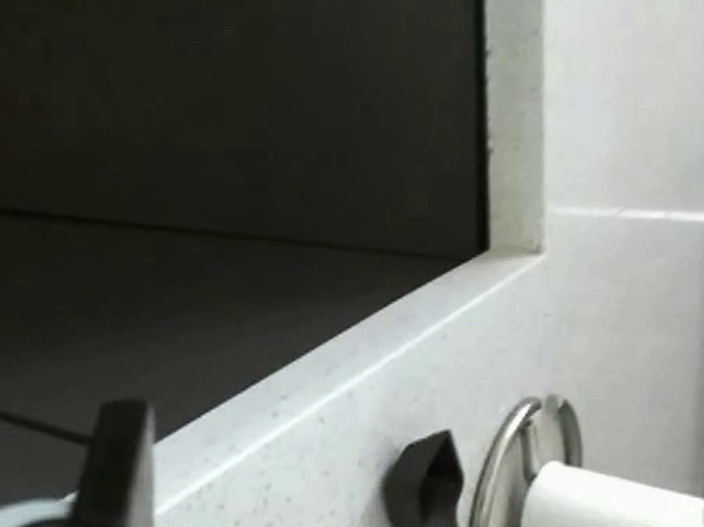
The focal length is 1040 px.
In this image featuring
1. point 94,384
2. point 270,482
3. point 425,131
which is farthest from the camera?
point 425,131

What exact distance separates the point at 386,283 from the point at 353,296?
0.084 ft

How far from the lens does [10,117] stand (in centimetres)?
84.6

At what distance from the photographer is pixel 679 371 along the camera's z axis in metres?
0.83

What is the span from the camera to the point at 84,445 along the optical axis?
453 millimetres

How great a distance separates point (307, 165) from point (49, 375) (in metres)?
0.23

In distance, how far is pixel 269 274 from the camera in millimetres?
652

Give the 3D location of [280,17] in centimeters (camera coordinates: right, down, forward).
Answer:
(-4.6, -15.4, 66.2)

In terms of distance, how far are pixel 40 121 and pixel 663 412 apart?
0.54 metres

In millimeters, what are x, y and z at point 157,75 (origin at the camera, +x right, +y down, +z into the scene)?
(-139, -133, 737)

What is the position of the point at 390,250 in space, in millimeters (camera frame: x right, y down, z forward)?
(23, -8, 665)

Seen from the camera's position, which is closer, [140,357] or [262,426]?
[262,426]

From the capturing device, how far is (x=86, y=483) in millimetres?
125

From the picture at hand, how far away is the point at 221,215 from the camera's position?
74.0 centimetres

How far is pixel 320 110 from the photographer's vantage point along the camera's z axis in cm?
66.4

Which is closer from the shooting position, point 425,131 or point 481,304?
point 481,304

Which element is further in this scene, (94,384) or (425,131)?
(425,131)

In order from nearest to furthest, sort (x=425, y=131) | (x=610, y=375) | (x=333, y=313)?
(x=333, y=313), (x=425, y=131), (x=610, y=375)

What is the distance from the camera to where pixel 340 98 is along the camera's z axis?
65.4 centimetres

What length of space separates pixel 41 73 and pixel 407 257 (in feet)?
1.15

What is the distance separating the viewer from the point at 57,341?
0.58 m

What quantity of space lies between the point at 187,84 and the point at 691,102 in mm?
358

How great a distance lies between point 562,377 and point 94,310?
28.6cm
